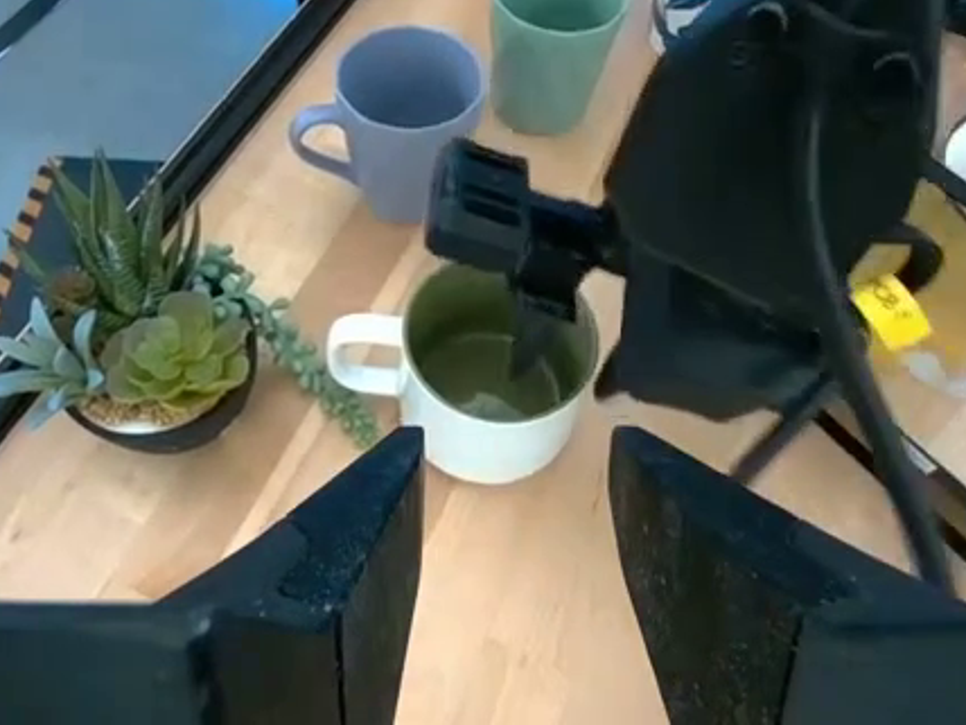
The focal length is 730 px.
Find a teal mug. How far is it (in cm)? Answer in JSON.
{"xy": [560, 37], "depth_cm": 45.4}
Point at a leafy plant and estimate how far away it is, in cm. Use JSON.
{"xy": [134, 344], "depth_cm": 35.4}
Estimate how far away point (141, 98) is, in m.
1.73
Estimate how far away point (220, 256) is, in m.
0.41
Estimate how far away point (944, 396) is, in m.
0.39
